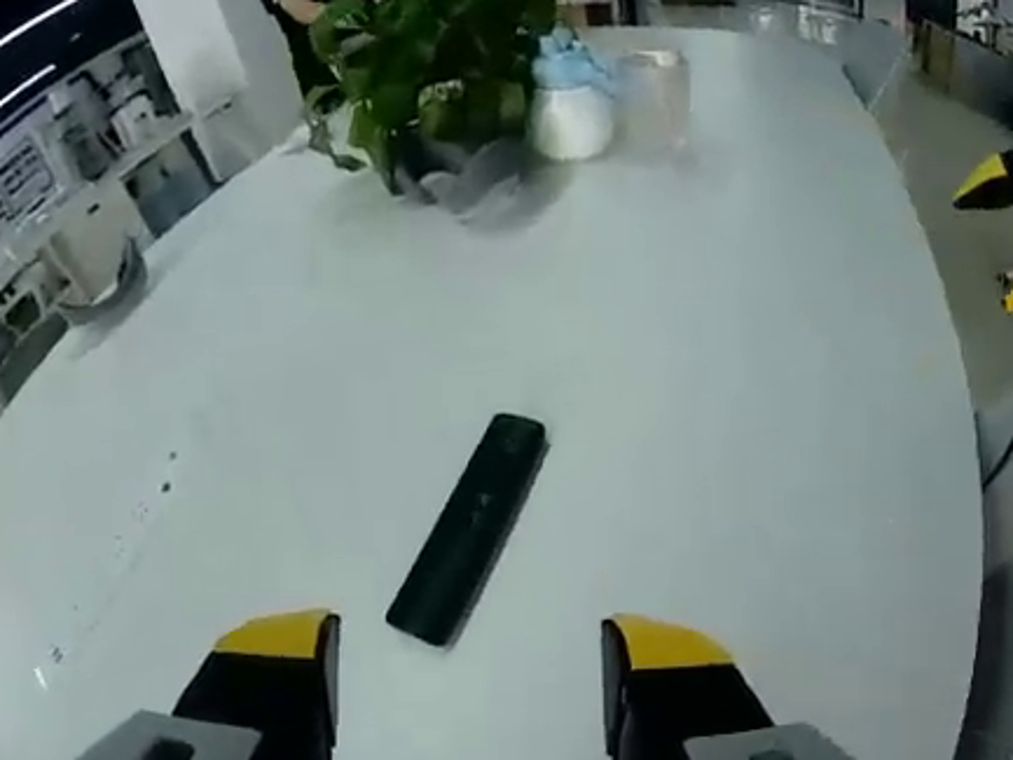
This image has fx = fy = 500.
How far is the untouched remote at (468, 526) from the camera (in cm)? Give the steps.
Real size ≈ 4.1 cm
Opposite edges: (442, 512), (504, 546)
Apparent size = sqrt((504 - 442)^2 + (546 - 512)^2) = 71 px
Distance = focal length * real size / apparent size = 500 * 4.1 / 71 = 28.9 cm
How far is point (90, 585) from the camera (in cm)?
30.8
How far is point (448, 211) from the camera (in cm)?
53.1
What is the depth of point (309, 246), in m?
0.57
